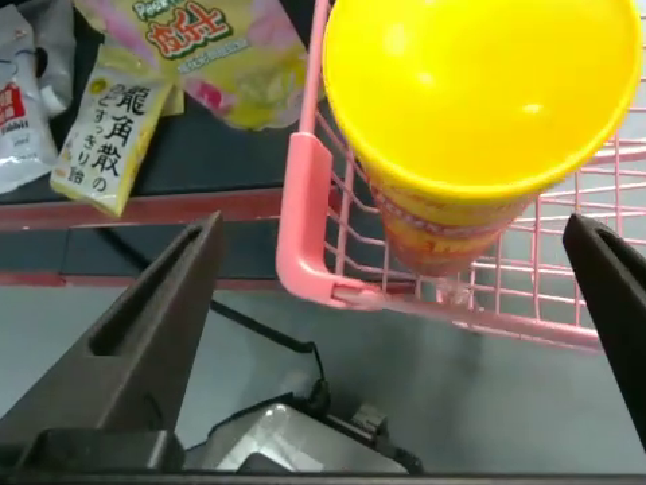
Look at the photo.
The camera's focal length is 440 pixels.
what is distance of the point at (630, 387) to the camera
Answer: 8.7 cm
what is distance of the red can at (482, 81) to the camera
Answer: 8.6 cm
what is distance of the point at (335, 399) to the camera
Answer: 92.0 cm
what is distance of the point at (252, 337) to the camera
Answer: 100.9 cm
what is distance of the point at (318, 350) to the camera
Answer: 94.8 cm
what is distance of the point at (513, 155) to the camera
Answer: 8.5 cm
